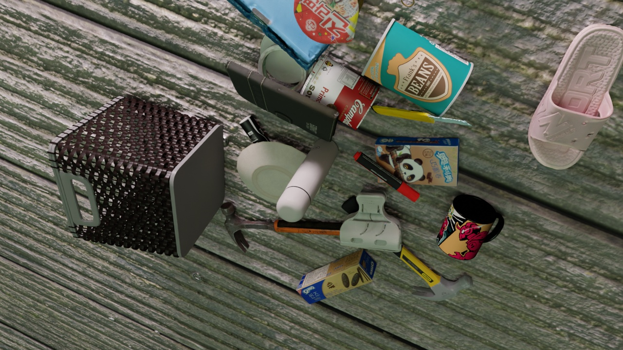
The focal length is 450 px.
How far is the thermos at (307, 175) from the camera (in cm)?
82.6
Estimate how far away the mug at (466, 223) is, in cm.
86.4
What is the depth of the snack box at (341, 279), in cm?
106.9
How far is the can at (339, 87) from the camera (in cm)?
79.1
